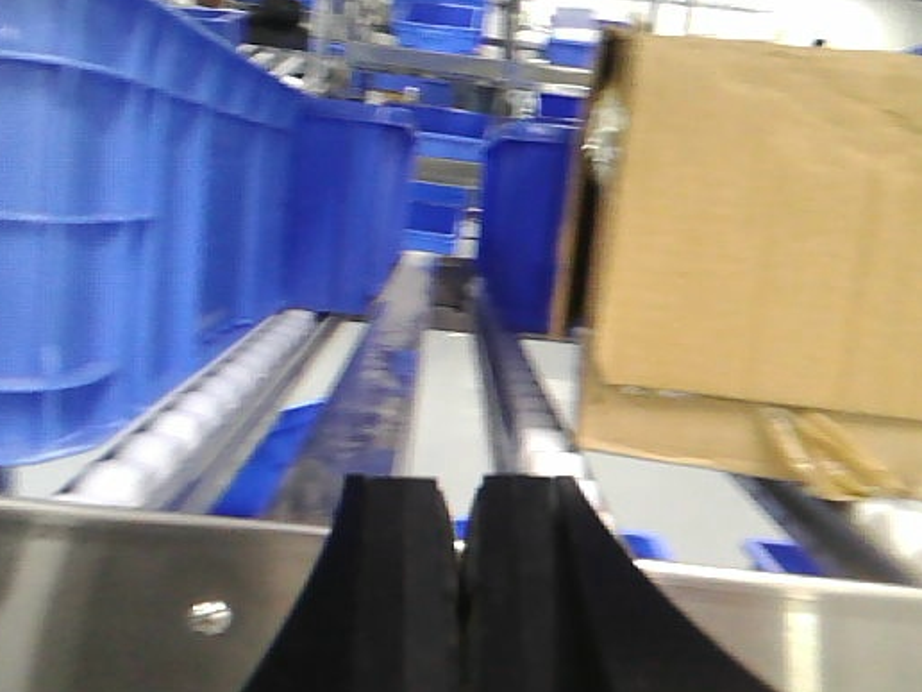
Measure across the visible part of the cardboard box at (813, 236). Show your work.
Physical size ≈ 19.7 cm
Endpoints: (793, 481), (829, 51)
Apparent size = √((829 - 793)² + (481 - 51)²) = 432 px
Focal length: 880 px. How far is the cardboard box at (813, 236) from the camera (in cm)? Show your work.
Distance from the camera = focal length × physical size / apparent size = 880 × 19.7 / 432 = 40.1 cm
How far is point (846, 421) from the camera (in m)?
0.411
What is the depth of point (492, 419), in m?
0.532
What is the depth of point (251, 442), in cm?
47.9
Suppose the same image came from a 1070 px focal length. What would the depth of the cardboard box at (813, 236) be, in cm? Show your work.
Distance from the camera = focal length × physical size / apparent size = 1070 × 19.7 / 432 = 48.8 cm
